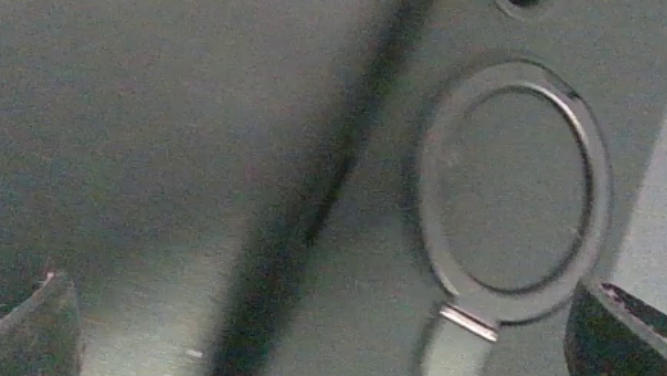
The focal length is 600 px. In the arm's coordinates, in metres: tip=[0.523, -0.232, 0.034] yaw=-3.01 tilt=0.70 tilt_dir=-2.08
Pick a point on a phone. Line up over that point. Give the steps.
Phone: at (408, 352)
Where the gripper would land: (299, 303)
Offset right in the picture ≈ 0.023 m
Offset up in the picture ≈ -0.011 m
Picture right, in the arm's axes = (cos(yaw), sin(yaw)) = (cos(-3.01), sin(-3.01)) = (-0.991, -0.131)
Picture up, in the arm's axes = (-sin(yaw), cos(yaw)) = (0.131, -0.991)
Move = offset right * picture right + offset up * picture up = 0.023 * (-0.991, -0.131) + (-0.011) * (0.131, -0.991) = (-0.024, 0.008) m
Target = tip + move = (0.523, -0.232) + (-0.024, 0.008) = (0.499, -0.224) m
Length of the move = sqrt((-0.024)^2 + 0.008^2) = 0.025 m
Lined up already (within 0.02 m)? 0.025 >= 0.02, so no
